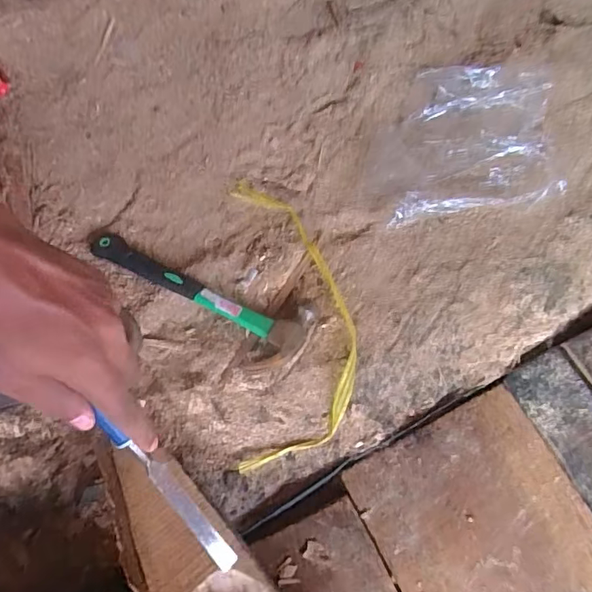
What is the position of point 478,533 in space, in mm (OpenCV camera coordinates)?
(165, 213, 438)

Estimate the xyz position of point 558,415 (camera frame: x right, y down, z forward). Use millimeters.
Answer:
(256, 117, 475)

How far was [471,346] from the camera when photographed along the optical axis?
496 mm

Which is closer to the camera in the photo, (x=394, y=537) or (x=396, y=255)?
(x=394, y=537)

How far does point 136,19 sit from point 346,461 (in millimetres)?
648

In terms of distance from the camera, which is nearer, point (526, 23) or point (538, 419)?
point (538, 419)

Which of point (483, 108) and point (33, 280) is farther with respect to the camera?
point (483, 108)

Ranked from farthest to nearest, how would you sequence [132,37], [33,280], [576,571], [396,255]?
[132,37]
[396,255]
[576,571]
[33,280]

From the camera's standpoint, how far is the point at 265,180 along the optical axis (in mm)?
595

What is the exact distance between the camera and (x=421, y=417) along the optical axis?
1.565ft

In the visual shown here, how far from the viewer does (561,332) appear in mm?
512

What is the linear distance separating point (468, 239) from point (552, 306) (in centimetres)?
11.3

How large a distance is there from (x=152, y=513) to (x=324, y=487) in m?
0.155

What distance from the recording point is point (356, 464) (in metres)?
0.458

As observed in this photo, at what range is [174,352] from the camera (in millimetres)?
516

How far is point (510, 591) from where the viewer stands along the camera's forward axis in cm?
42.4

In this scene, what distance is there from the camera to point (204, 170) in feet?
1.976

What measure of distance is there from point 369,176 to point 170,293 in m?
0.273

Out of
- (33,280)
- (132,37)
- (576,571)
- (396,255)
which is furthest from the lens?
(132,37)

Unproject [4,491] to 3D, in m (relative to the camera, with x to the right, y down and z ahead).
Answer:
(-0.281, 0.189, 0.469)

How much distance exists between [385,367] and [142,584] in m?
0.284

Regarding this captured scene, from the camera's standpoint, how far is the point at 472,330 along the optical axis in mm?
500

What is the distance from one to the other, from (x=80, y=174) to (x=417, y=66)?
0.454 m
